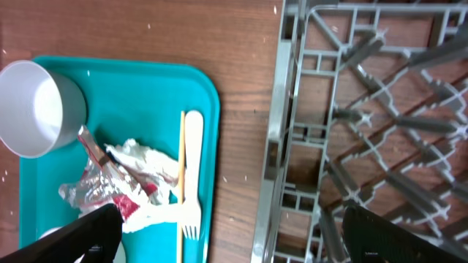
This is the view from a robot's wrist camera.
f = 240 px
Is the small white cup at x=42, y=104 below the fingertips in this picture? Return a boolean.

False

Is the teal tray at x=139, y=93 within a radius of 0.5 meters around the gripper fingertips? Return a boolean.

True

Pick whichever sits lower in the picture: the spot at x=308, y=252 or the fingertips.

The spot at x=308, y=252

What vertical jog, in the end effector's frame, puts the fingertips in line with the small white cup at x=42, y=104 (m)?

Down 0.035 meters

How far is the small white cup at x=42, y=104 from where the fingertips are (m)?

0.371 meters

